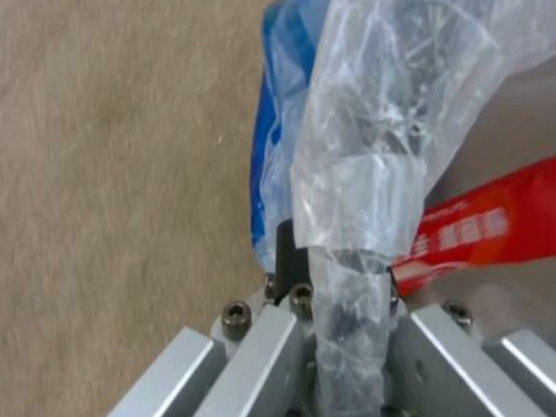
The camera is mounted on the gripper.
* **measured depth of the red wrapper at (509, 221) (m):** 0.199
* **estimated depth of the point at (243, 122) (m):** 0.461
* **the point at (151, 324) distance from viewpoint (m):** 0.397
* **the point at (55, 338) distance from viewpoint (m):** 0.380
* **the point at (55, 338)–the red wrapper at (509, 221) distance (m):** 0.449
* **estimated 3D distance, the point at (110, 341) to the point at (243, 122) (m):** 0.262
